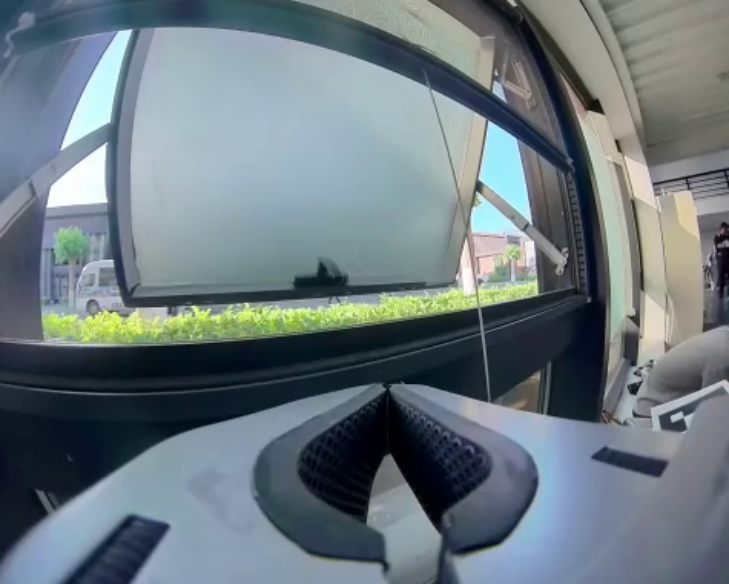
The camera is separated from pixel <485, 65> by 418 mm.
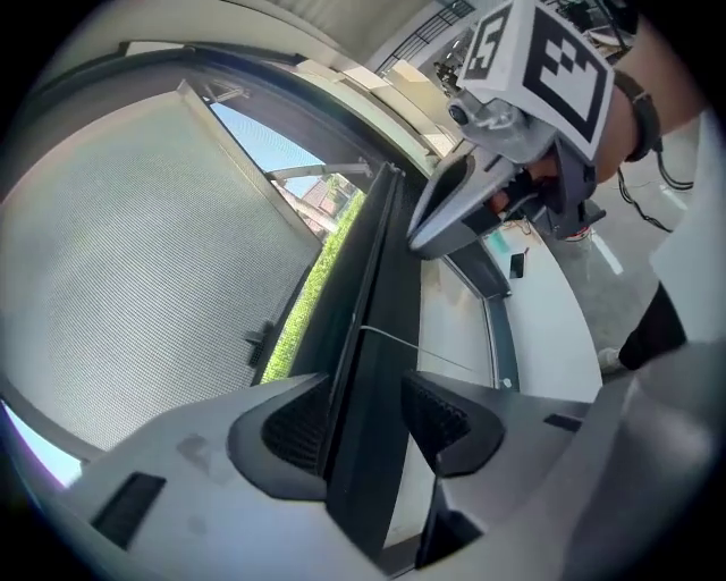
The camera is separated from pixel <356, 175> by 408 mm.
